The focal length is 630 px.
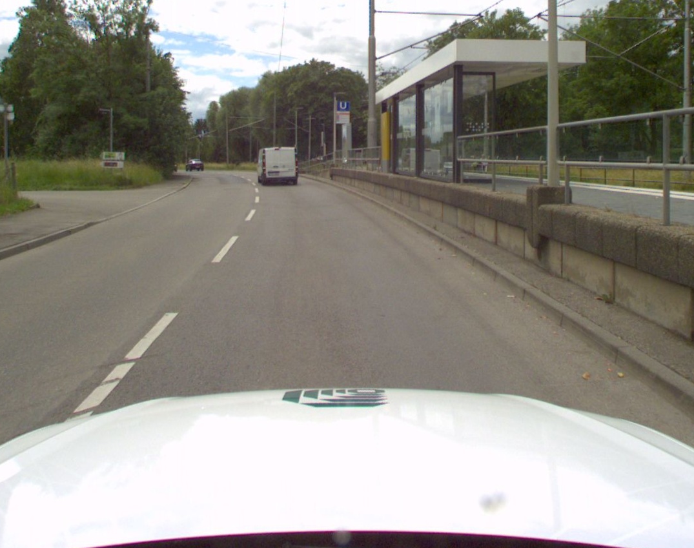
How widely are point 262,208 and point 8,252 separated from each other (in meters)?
8.83

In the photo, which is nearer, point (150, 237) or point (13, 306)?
point (13, 306)

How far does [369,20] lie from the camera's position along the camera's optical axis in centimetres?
2386

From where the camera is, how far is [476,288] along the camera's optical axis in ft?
23.5

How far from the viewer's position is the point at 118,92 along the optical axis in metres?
35.9

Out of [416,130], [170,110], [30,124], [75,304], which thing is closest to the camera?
[75,304]

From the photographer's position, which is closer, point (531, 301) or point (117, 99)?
point (531, 301)

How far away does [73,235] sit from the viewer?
1275 centimetres

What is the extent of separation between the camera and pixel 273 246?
10797 millimetres

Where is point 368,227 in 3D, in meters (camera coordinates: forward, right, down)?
(13.11, 0.41, -0.99)

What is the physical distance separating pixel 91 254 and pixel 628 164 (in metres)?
8.19

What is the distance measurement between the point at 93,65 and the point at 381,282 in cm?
3389

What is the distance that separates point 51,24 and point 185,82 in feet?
45.6

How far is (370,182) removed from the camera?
23298 mm

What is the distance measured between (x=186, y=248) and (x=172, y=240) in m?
1.19

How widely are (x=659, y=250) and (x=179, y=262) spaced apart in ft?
21.5

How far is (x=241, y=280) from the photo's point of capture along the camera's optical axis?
786 cm

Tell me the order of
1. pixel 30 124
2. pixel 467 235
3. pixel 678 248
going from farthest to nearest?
pixel 30 124 → pixel 467 235 → pixel 678 248

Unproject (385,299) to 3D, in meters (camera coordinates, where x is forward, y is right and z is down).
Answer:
(6.83, 0.39, 0.23)

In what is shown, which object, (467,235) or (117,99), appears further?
(117,99)

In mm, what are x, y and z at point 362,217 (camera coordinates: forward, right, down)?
(15295, 344, -1396)

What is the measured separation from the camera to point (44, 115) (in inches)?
1584

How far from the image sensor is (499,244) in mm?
9331
